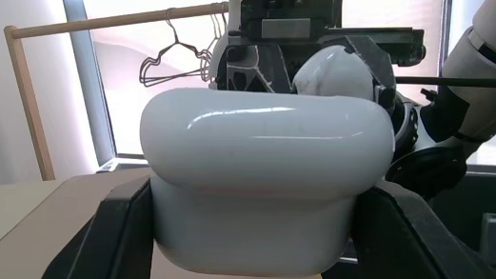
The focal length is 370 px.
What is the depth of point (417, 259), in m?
0.066
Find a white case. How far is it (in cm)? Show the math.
Pixel: (266, 190)
Opposite edges: (150, 178), (366, 190)
Size in the image = sqrt((366 - 150)^2 + (190 - 178)^2) = 216 px
Actual size ≈ 5.0 cm
Depth = focal length * actual size / size in the image = 370 * 5.0 / 216 = 8.6 cm
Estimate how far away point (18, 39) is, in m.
1.096
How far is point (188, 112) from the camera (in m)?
0.076
